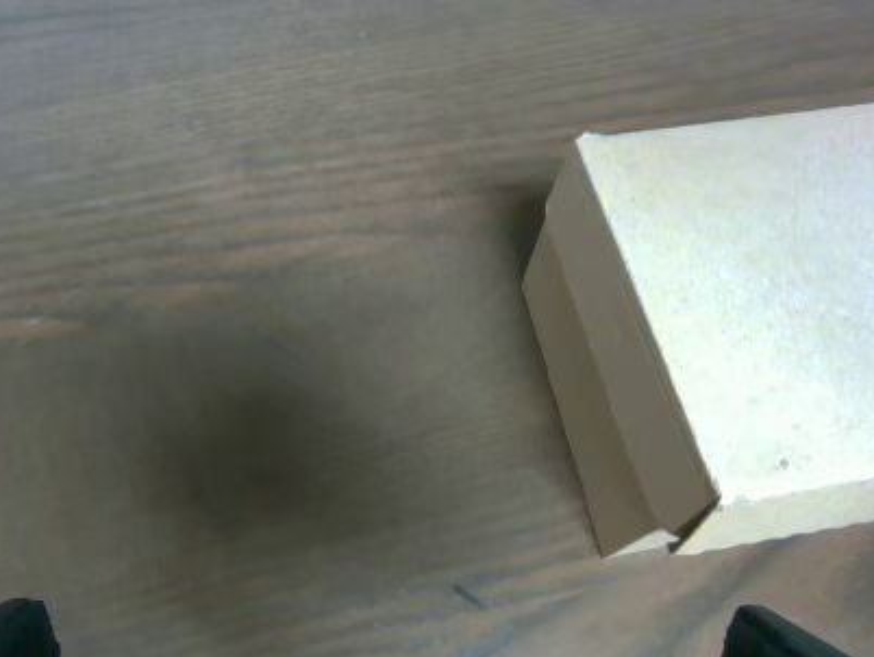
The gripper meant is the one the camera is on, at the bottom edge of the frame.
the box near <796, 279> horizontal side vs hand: Right.
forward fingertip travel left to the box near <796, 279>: 149 millimeters.
